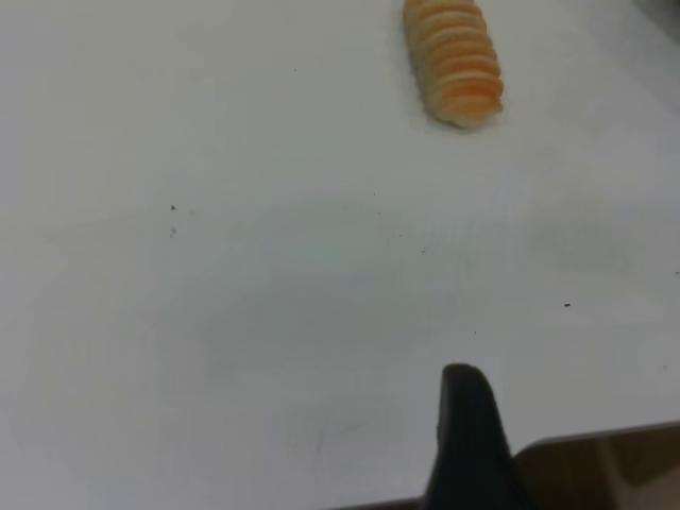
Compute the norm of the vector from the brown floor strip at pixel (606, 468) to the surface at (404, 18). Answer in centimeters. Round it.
39 cm
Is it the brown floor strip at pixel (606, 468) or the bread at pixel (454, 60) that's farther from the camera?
the bread
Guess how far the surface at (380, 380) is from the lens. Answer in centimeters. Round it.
43 cm
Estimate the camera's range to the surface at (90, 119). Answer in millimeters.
529 mm
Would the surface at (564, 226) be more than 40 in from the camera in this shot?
no
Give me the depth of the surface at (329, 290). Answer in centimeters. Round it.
46 cm
